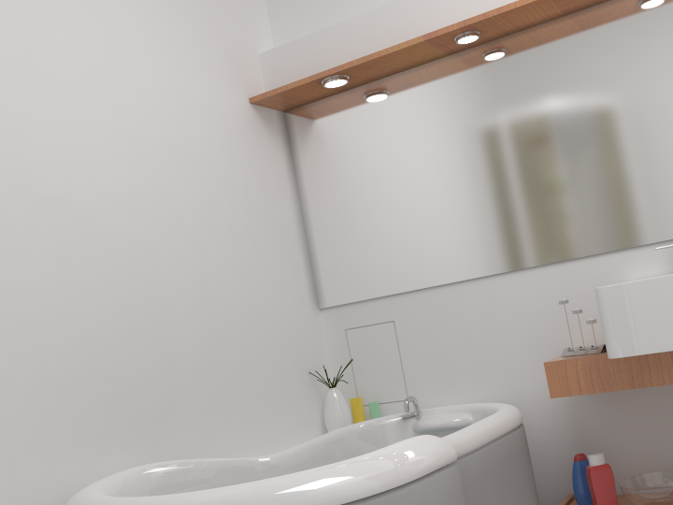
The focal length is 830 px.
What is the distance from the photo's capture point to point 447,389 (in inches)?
131

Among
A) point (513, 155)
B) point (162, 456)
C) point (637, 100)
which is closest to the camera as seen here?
point (162, 456)

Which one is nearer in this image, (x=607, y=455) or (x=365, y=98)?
(x=607, y=455)

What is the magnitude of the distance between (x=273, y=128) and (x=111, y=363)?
1.45 meters

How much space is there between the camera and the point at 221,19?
11.2ft

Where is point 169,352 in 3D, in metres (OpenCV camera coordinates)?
(-0.55, 0.33, 2.73)

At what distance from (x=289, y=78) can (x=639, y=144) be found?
4.72 feet

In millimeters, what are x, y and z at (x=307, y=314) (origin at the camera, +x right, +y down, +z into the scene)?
(-125, 264, 3509)

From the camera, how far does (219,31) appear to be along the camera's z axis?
337 cm

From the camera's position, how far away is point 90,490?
6.66 feet

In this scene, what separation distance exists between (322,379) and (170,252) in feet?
3.28

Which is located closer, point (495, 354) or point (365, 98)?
point (495, 354)

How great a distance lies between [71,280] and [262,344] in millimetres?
943

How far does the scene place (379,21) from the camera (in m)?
3.31

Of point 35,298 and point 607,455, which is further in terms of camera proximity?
point 607,455

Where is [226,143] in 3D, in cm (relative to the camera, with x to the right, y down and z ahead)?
(-43, -43, 326)

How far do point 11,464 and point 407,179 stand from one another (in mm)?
1898

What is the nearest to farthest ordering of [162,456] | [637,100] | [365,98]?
[162,456] < [637,100] < [365,98]

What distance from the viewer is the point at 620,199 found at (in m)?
2.99

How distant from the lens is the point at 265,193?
343 cm

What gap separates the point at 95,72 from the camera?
8.86ft

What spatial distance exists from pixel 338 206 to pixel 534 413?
1175 millimetres

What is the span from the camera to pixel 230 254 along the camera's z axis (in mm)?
3128
